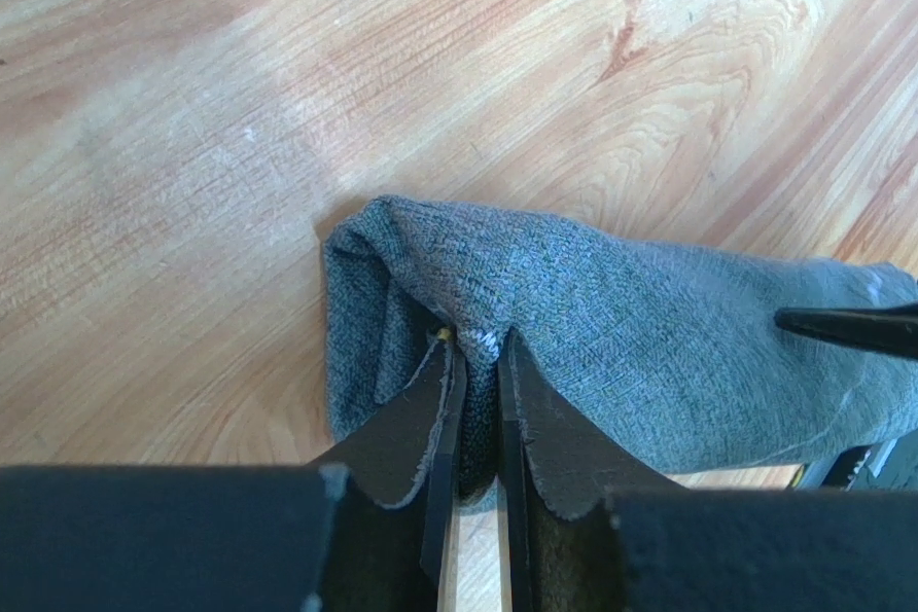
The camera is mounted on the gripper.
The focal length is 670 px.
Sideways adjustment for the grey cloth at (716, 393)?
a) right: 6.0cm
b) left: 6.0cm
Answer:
a
